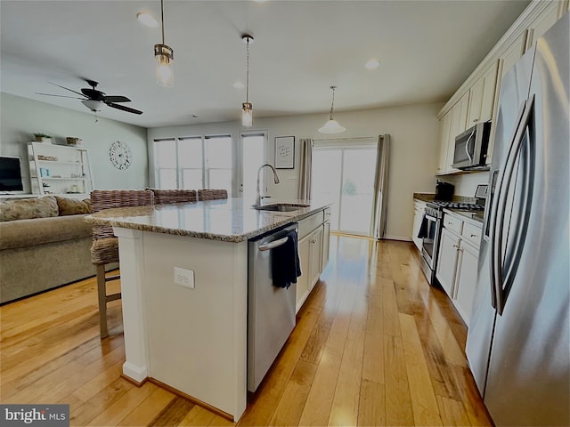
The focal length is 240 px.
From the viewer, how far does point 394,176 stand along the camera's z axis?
4.76 metres

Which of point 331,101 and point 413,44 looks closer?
point 413,44

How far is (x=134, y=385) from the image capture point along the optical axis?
1294mm

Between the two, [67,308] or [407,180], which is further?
[407,180]

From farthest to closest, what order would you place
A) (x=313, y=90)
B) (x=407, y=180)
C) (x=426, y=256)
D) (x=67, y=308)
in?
(x=407, y=180), (x=313, y=90), (x=426, y=256), (x=67, y=308)

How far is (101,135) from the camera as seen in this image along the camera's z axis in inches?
234

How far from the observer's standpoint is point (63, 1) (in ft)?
6.77

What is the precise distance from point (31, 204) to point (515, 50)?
15.4 ft

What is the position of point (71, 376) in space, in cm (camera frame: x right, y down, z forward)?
(-121, 93, 134)

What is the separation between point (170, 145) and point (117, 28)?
4752mm

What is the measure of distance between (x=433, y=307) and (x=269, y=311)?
1.76m

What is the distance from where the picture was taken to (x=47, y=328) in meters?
1.75

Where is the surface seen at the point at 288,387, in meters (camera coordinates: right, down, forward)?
(0.02, 0.96, 1.30)

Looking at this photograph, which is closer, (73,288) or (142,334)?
(142,334)

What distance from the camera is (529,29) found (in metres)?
1.79

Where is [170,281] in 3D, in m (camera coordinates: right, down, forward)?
(-0.57, 0.34, 1.17)

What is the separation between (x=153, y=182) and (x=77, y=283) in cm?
526

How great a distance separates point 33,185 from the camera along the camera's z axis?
4.81 meters

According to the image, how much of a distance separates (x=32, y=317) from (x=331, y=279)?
274 centimetres

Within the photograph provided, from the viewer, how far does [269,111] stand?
16.8ft

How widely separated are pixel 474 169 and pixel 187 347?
143 inches

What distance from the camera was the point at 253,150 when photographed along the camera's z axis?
5922 mm

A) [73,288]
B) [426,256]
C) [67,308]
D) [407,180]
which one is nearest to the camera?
[67,308]
